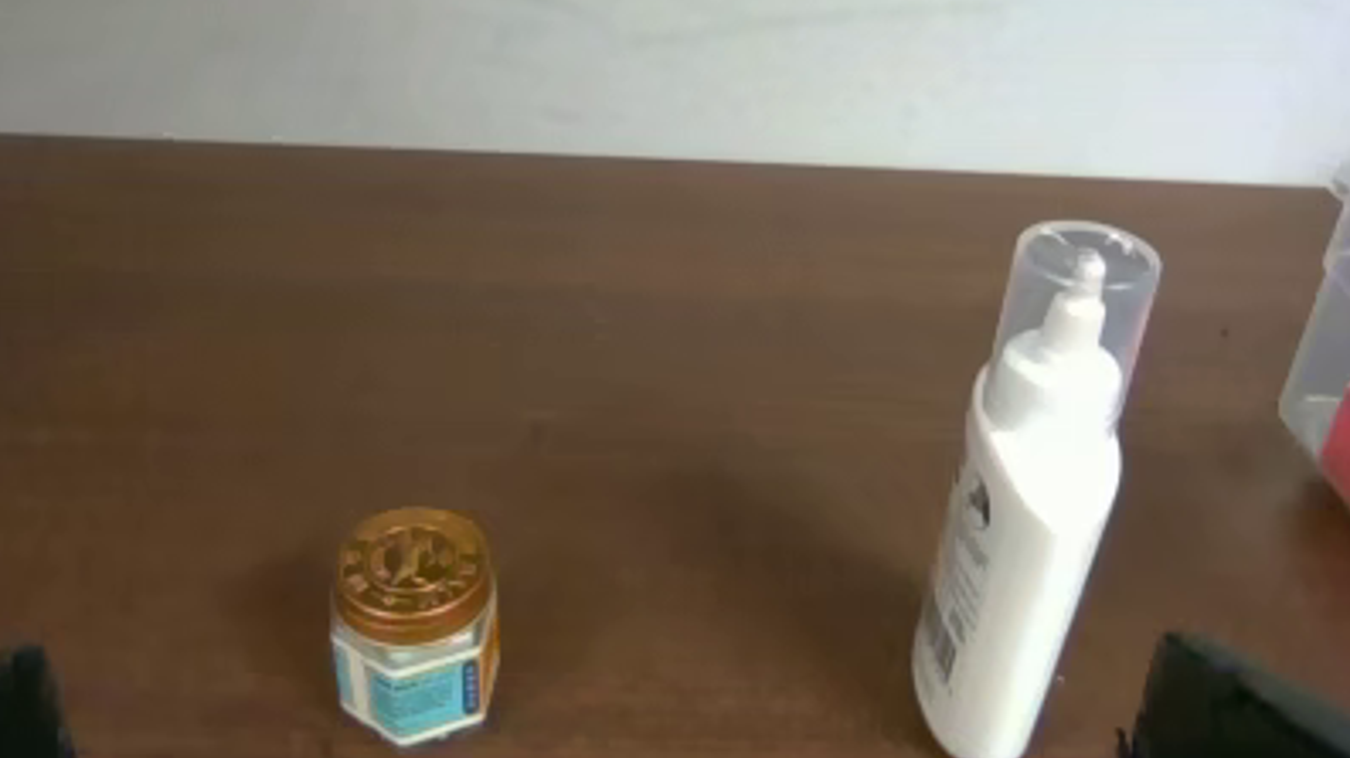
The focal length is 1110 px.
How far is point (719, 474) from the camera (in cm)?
39.1
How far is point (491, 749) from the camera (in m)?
0.290
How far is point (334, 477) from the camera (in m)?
0.385
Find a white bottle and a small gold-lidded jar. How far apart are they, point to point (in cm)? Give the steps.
White bottle: pixel (1042, 457), depth ≈ 23.9 cm
Small gold-lidded jar: pixel (416, 644), depth ≈ 26.6 cm
Gap across the image ≈ 14.9 cm
Depth gap = 26.6 - 23.9 = 2.7 cm
Straight-line distance = √(gap across the image² + depth gap²) = √(14.9² + 2.7²) = 15.1 cm
